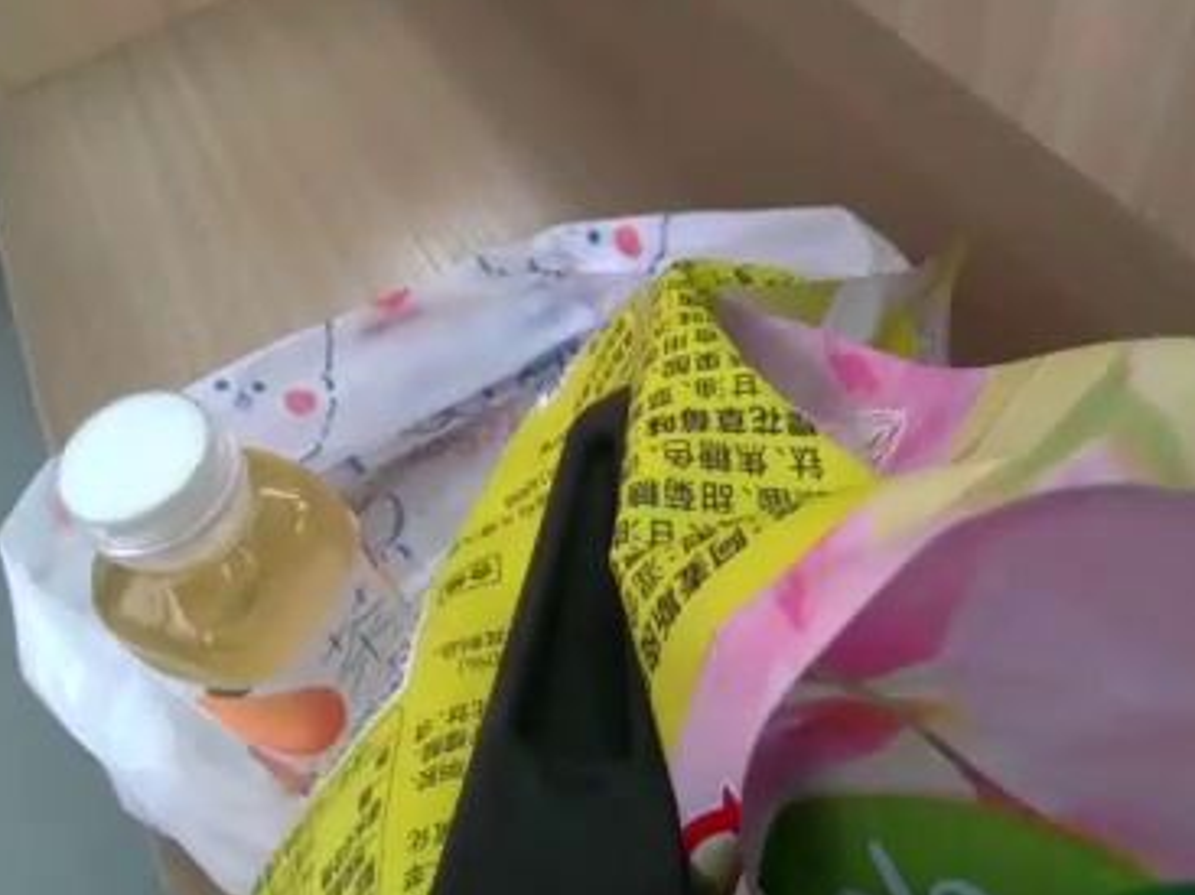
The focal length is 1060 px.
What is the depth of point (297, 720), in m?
0.296
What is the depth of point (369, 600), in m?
0.300
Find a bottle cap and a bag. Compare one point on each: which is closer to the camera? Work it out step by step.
Bottle cap: at (148, 463), depth: about 24.2 cm
Bag: at (385, 398), depth: about 42.5 cm
Compare the depths: 24.2 < 42.5
Closer to the camera: bottle cap
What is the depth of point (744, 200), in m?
0.535
